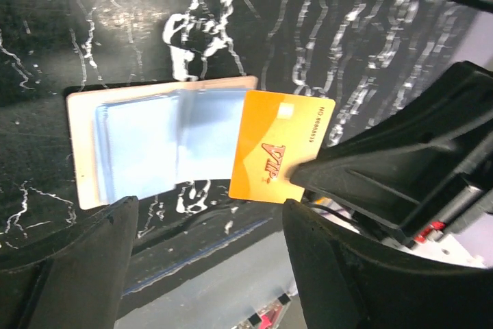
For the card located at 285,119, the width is 0.053 meters.
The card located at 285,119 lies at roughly 0.183 meters from the camera.
